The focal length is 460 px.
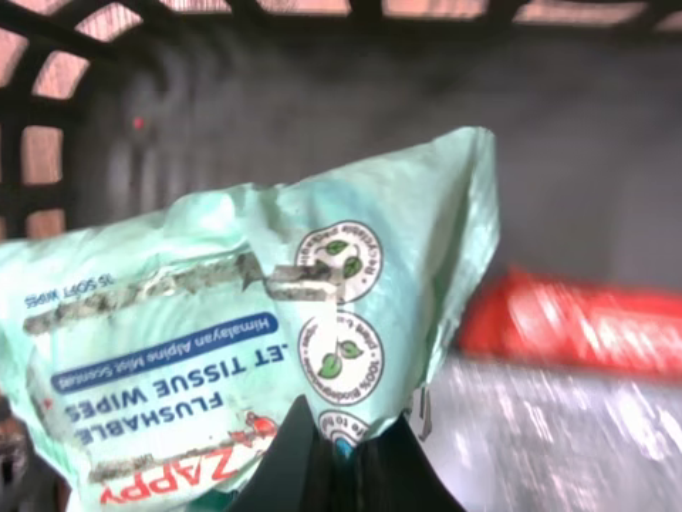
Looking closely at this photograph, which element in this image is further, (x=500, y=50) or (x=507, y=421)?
(x=507, y=421)

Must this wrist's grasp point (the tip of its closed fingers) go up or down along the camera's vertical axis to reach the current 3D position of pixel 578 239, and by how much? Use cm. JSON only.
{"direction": "up", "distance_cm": 3.9}

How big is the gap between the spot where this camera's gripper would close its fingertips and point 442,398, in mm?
83

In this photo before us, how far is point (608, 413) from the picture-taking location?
15.6cm

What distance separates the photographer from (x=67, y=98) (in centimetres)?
15.5

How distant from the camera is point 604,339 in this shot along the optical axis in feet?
0.504

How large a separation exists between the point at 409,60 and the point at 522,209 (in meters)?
0.061

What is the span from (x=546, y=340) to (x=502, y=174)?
59 millimetres

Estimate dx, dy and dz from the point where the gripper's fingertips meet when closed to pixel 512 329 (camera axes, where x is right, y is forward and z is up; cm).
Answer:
(5.9, 6.4, 0.8)

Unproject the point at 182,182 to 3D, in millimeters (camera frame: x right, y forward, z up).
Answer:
(-59, 174, 27)

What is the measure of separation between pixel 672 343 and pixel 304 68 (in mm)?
153

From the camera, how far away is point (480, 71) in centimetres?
14.5

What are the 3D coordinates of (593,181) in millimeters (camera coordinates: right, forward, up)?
(81, 146, 24)

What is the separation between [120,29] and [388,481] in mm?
153

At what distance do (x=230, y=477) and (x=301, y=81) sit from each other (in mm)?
122

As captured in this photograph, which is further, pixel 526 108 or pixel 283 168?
pixel 283 168

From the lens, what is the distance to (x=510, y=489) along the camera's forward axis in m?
0.168

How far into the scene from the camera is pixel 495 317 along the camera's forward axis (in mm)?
160

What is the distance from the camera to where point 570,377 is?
0.157 m

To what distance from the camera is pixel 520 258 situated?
156 mm

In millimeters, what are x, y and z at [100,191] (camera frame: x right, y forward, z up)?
(-92, 176, 25)

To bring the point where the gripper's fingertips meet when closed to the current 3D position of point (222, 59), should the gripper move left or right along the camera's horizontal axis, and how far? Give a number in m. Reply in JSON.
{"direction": "left", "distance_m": 0.041}

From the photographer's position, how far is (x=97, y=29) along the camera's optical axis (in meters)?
0.141

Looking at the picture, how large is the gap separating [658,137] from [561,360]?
0.078 m
